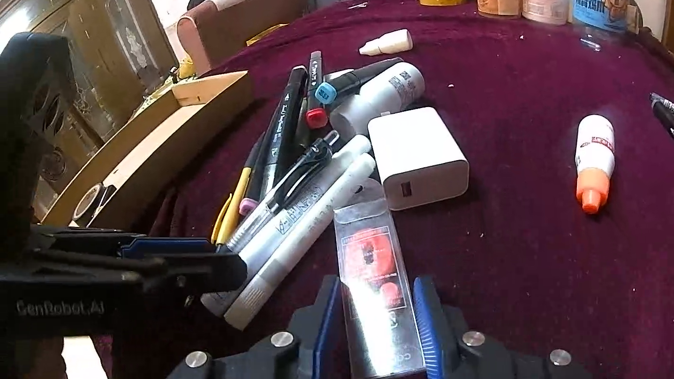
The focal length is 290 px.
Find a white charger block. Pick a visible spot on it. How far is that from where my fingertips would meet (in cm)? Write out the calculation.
Where the fingertips would meet: at (380, 286), depth ≈ 12.9 cm
White charger block: at (417, 158), depth ≈ 14.5 cm
Forward = object depth - fingertip depth = 14.5 - 12.9 = 1.6 cm
Right of the fingertips ≈ 1.9 cm
Down from the fingertips ≈ -6.1 cm
Distance = √(forward² + right² + down²) = √(1.6² + 1.9² + (-6.1)²) = 6.6 cm
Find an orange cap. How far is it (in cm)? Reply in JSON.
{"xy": [592, 188], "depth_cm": 12.5}
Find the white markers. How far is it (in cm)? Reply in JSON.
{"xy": [304, 220], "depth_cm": 15.2}
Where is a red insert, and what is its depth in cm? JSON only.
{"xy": [375, 281], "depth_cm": 12.2}
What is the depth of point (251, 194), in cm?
17.1
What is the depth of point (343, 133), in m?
0.197
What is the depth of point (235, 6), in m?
1.113
